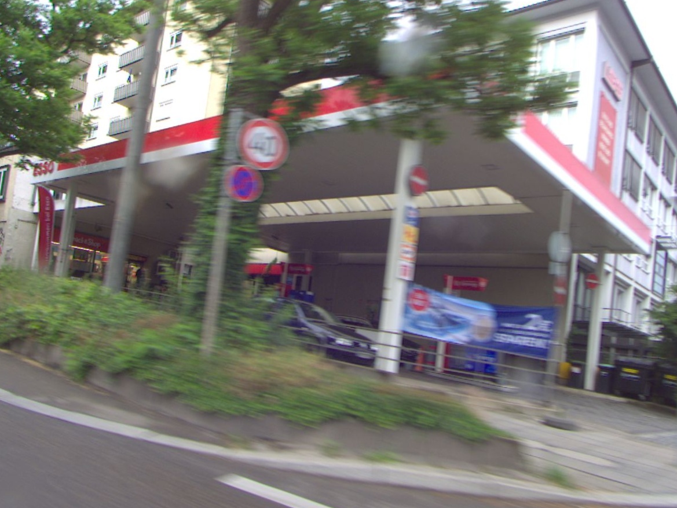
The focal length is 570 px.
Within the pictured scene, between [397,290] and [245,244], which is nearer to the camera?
[245,244]

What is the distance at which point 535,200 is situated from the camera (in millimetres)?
17767

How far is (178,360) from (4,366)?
3.45 m

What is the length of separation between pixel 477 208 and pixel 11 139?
54.6ft

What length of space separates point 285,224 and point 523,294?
11.2 meters

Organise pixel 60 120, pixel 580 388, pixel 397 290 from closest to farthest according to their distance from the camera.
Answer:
1. pixel 397 290
2. pixel 60 120
3. pixel 580 388

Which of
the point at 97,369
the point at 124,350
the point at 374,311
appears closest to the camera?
the point at 124,350

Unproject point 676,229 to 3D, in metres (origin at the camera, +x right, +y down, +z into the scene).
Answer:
(23.51, -1.65, 39.95)

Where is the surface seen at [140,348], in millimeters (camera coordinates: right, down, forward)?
(-2354, 1087, 6728)

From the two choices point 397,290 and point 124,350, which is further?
point 397,290

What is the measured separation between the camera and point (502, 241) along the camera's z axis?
2399 centimetres

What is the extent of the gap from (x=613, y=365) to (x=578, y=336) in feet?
7.35

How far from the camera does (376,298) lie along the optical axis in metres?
30.1

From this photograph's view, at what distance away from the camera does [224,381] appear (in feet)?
20.3

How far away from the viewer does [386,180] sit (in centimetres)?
1750

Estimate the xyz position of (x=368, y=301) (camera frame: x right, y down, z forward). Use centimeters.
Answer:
(158, 245, 3041)

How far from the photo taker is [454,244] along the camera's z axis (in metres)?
26.0

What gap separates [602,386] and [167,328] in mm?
18331

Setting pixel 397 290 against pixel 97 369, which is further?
pixel 397 290

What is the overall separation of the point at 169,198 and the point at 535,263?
15.9m

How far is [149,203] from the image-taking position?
2574 centimetres

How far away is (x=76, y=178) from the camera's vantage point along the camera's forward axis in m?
22.7

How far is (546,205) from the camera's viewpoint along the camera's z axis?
1817 centimetres
